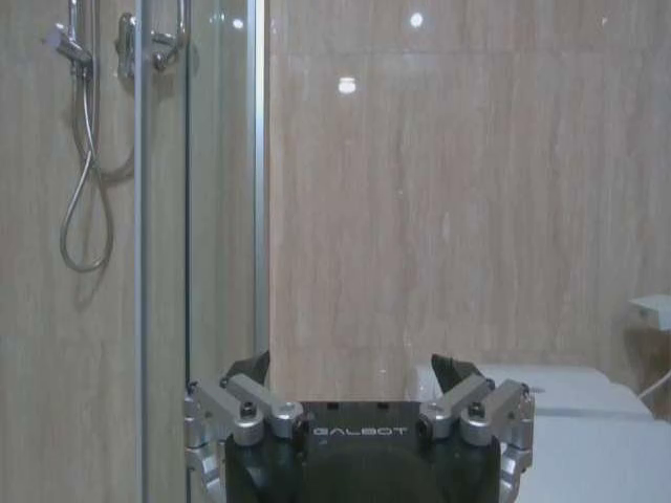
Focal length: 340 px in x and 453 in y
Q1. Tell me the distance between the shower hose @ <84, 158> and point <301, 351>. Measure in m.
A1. About 0.724 m.

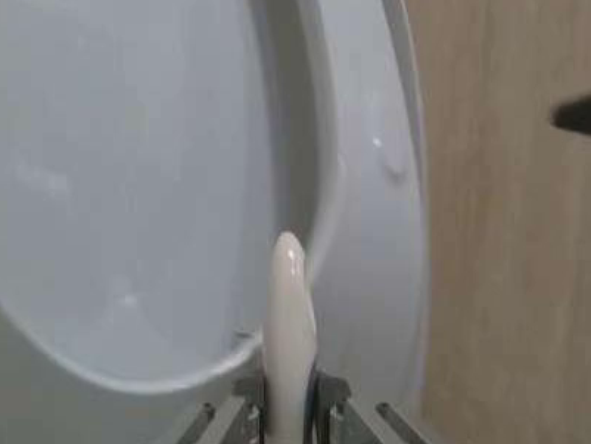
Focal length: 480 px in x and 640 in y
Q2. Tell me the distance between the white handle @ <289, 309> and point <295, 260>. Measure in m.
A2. About 0.016 m.

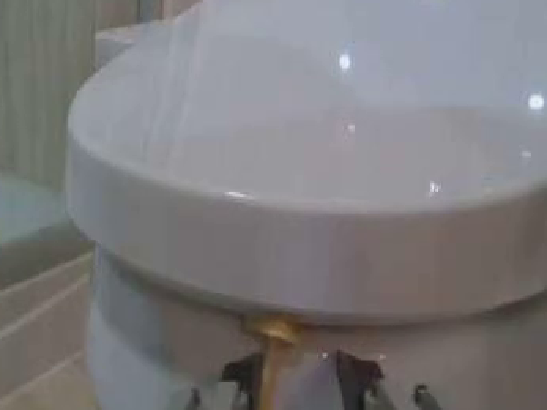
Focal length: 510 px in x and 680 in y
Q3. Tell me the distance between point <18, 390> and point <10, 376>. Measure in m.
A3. About 0.037 m.

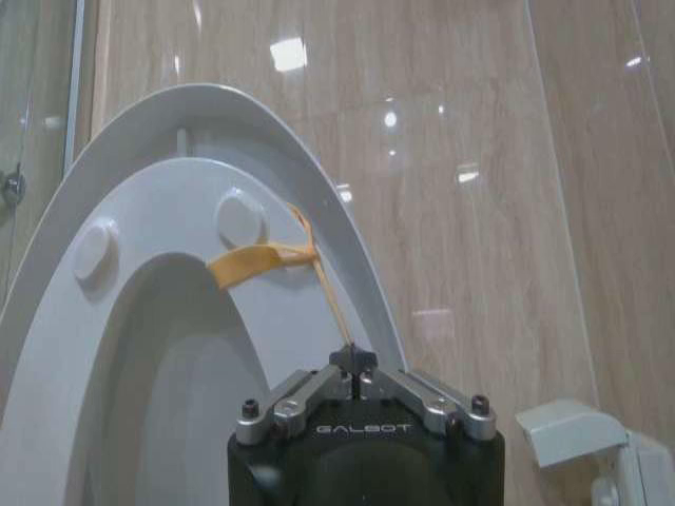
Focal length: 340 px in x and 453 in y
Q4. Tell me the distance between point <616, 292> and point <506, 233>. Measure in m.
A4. About 0.170 m.

